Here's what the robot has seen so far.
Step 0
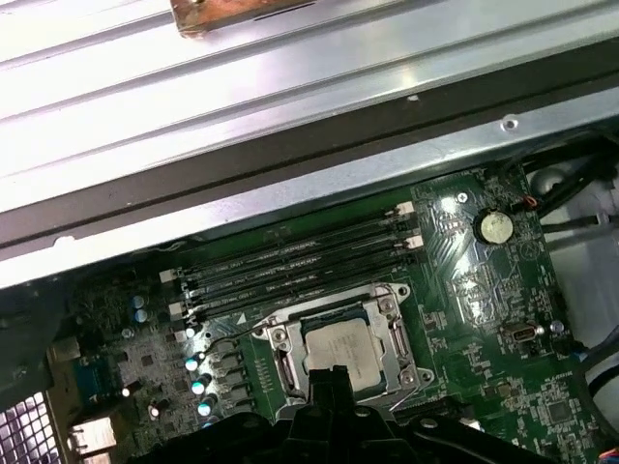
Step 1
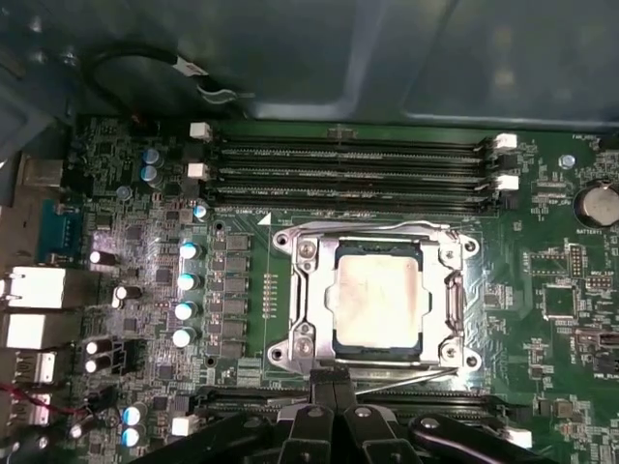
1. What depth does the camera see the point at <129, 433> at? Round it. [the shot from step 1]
17 cm.
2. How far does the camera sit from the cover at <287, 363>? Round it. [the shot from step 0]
24 cm.
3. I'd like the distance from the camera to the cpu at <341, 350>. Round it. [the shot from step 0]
23 cm.
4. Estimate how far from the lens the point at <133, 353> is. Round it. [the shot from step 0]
24 cm.
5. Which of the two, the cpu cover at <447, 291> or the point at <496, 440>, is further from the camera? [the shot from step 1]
The cpu cover at <447, 291>.
